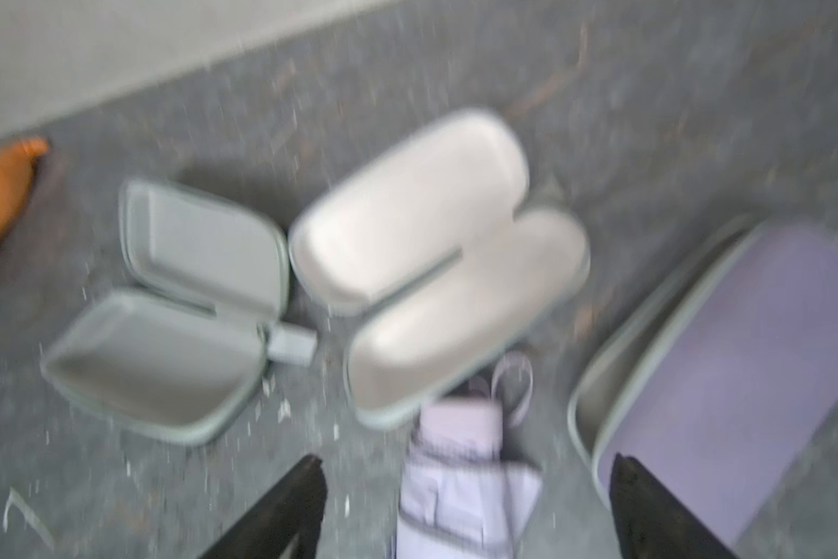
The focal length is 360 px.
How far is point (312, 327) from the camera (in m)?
0.291
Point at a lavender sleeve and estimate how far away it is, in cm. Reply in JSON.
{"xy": [455, 502], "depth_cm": 21.0}
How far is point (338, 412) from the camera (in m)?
0.269
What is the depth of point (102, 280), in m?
0.340
